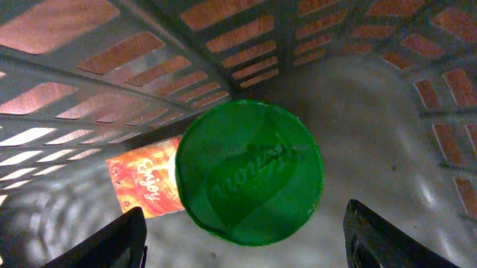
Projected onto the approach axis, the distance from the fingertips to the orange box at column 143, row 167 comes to 7.2 centimeters.
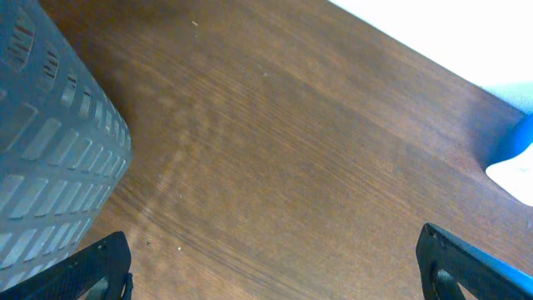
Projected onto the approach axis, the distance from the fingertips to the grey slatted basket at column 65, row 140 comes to 9.3 centimeters.
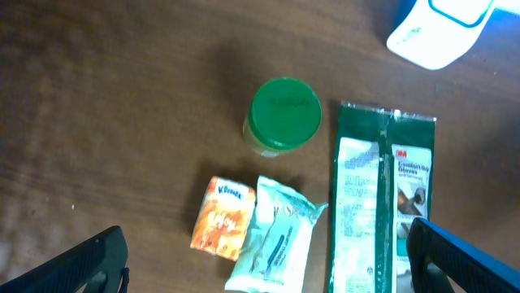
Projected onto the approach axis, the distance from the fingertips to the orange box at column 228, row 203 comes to 15.1 centimeters.
